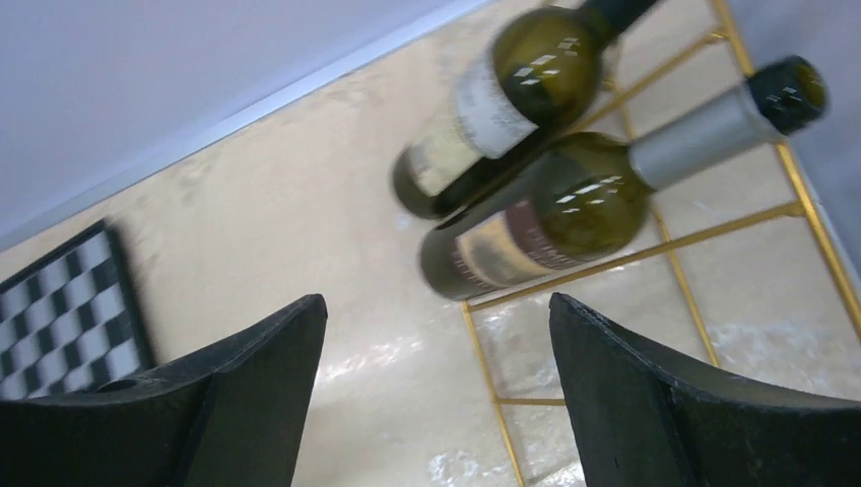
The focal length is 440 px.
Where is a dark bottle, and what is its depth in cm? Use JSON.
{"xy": [564, 217], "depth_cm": 23.8}
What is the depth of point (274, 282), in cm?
48.8
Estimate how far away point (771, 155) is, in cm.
36.7
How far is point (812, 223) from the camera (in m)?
0.179
